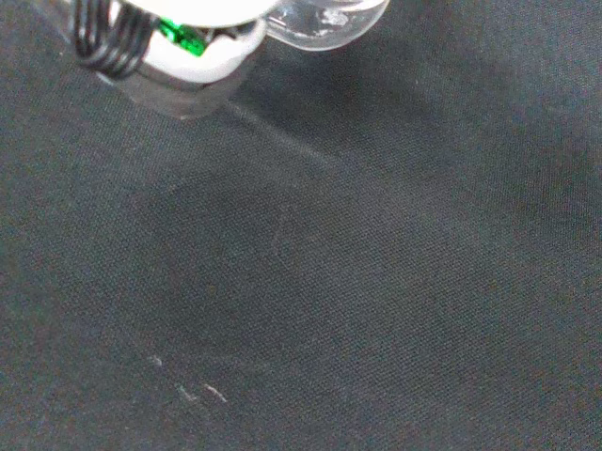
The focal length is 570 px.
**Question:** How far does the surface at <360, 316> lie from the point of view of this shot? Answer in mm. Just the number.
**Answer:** 144

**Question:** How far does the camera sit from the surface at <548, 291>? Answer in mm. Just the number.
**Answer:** 157

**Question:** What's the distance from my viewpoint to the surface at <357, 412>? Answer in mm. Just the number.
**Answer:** 137

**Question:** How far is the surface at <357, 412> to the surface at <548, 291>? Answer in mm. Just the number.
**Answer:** 63

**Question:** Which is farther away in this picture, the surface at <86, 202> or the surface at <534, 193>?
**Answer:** surface at <534, 193>

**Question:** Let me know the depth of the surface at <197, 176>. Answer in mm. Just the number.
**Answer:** 148

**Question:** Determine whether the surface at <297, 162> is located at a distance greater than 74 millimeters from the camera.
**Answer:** Yep.

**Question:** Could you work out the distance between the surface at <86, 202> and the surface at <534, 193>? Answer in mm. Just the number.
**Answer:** 122

